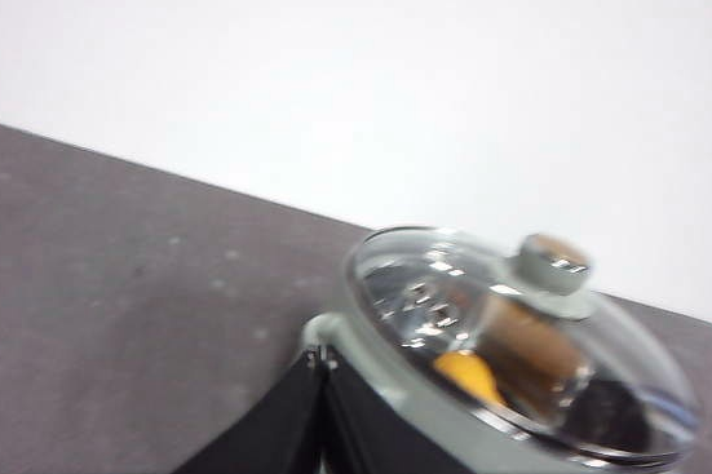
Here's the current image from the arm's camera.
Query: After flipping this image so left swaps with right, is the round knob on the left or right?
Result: left
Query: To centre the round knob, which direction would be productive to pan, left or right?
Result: right
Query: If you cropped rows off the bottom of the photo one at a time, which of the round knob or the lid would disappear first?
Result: the lid
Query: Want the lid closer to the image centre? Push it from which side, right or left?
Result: right
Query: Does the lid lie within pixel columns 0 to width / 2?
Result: no
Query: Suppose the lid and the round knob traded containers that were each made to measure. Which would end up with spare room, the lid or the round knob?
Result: the round knob
